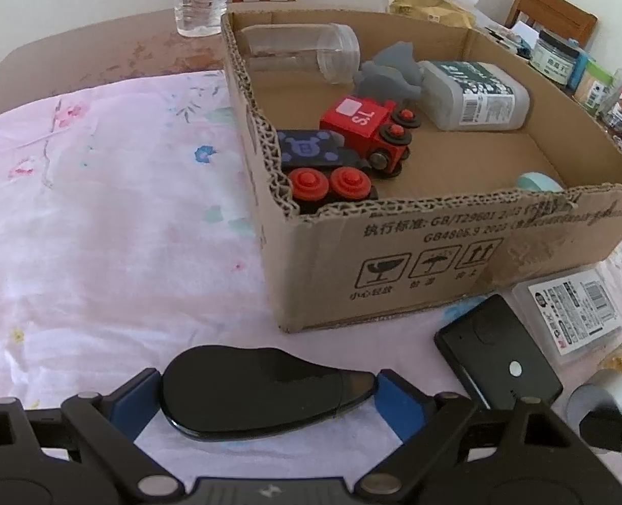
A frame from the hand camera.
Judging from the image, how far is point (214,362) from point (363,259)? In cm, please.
Around 6.9 centimeters, point to point.
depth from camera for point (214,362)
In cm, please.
Its depth is about 14.0 centimeters.
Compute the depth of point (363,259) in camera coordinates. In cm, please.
Roughly 13.3 centimeters.
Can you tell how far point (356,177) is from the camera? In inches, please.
Maybe 6.9 inches.
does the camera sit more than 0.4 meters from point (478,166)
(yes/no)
no
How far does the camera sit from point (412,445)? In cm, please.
Point (412,445) sits about 7.0 centimeters away.
